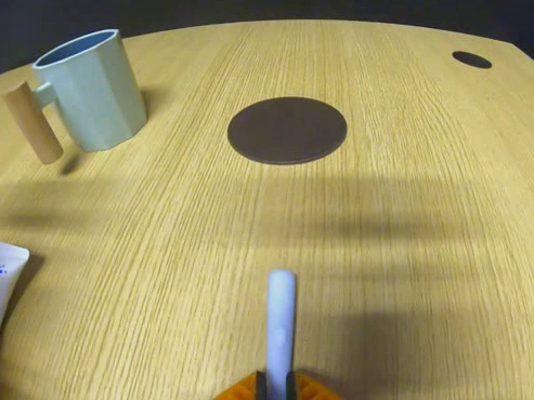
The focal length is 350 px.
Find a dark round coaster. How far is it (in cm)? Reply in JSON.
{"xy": [289, 128], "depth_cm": 24.2}
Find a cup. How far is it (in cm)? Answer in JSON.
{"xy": [81, 68], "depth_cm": 19.1}
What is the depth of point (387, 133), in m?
0.233
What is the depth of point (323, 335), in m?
0.152
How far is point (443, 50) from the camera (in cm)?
32.9
